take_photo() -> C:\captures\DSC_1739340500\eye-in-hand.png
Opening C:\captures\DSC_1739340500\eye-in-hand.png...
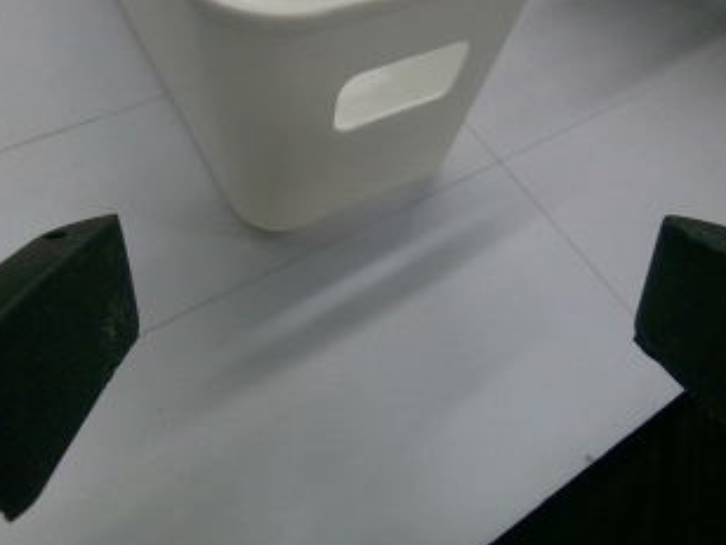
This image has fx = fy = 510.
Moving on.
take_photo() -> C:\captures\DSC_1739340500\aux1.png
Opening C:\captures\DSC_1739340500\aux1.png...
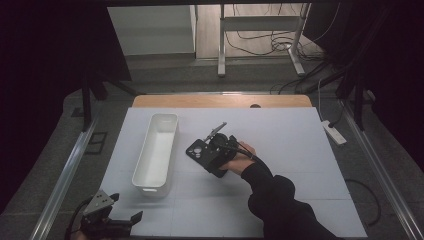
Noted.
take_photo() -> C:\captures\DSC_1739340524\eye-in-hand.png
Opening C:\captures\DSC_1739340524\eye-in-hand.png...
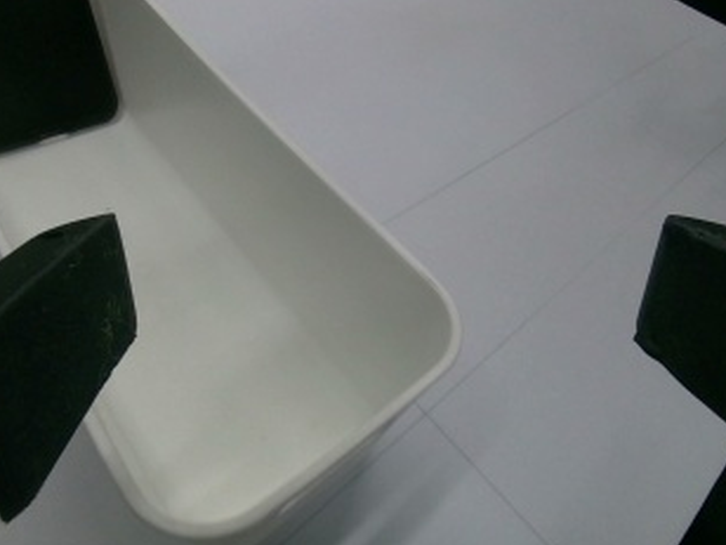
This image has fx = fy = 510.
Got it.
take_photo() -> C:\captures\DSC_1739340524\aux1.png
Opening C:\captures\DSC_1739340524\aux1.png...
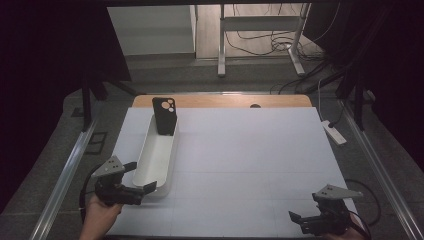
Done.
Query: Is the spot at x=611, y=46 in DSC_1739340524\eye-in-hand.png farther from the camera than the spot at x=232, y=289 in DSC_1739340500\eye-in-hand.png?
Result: yep
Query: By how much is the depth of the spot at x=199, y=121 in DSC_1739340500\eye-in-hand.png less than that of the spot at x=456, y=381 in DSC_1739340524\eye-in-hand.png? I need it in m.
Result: 0.078 metres
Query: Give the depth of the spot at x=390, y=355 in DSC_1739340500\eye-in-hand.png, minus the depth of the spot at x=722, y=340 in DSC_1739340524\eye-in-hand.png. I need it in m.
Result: 0.094 metres
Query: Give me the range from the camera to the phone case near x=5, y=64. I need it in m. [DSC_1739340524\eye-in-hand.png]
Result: ~0.248 metres
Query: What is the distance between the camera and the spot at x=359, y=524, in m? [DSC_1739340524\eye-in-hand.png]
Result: ~0.199 metres
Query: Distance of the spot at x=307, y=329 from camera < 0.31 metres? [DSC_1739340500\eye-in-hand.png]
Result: yep
